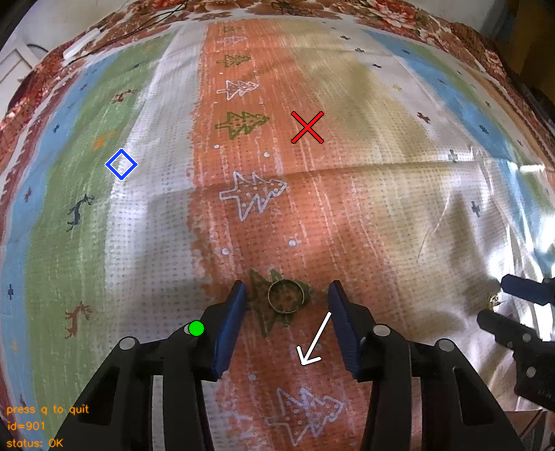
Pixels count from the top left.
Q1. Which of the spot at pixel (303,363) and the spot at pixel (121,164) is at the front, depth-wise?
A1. Of the spot at pixel (303,363) and the spot at pixel (121,164), the shallower in depth is the spot at pixel (303,363).

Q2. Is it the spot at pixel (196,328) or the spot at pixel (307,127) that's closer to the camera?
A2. Between the spot at pixel (196,328) and the spot at pixel (307,127), the one closer to the camera is the spot at pixel (196,328).

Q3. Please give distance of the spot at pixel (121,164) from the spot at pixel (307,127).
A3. distance from the spot at pixel (121,164) to the spot at pixel (307,127) is roughly 0.156 m

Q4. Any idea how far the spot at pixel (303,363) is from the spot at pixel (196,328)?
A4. As the crow flies, the spot at pixel (303,363) to the spot at pixel (196,328) is 0.063 m.

